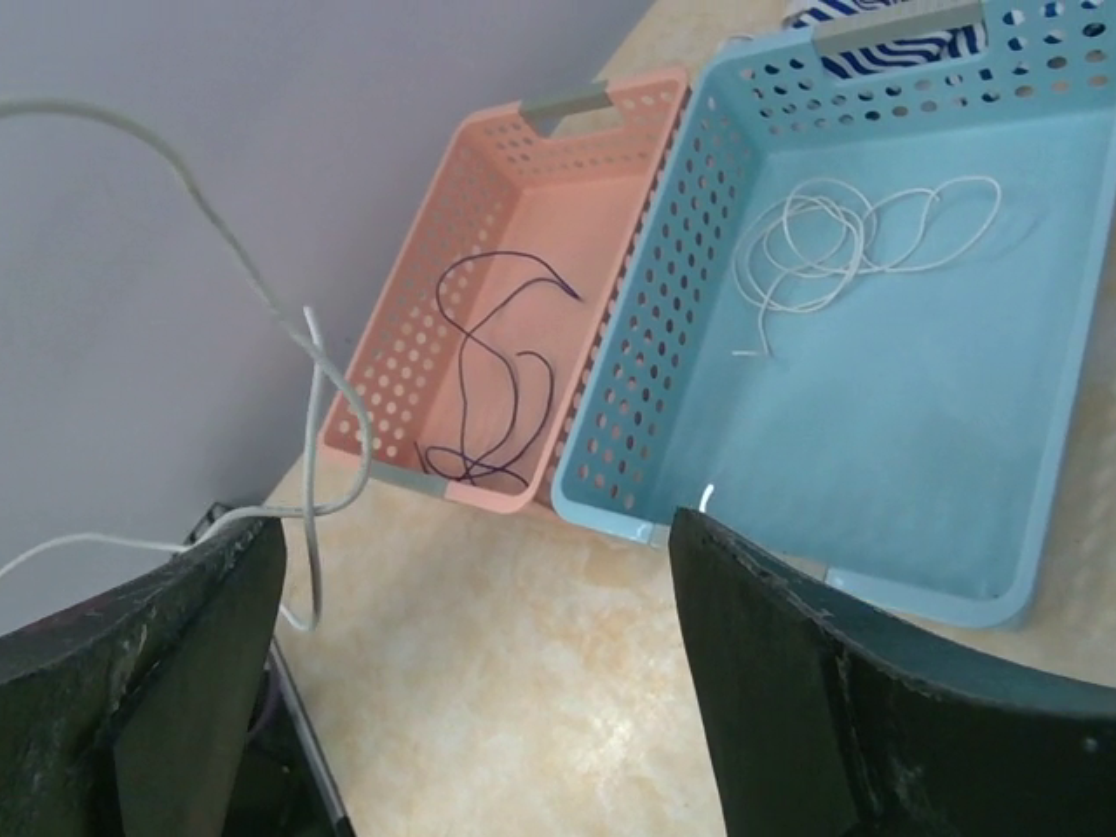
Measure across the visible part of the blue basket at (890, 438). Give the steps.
True size ≈ 21.6 cm
Edges: (645, 224), (1091, 321)
Size in the image = √((1091 − 645)² + (321 − 224)²) = 456 px
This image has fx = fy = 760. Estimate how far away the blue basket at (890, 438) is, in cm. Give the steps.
Distance = focal length × true size / size in the image = 760 × 21.6 / 456 = 36.0 cm
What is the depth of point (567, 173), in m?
0.598
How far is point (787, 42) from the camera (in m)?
0.414
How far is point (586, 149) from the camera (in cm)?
56.1
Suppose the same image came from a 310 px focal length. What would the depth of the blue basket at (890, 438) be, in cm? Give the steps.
Distance = focal length × true size / size in the image = 310 × 21.6 / 456 = 14.7 cm
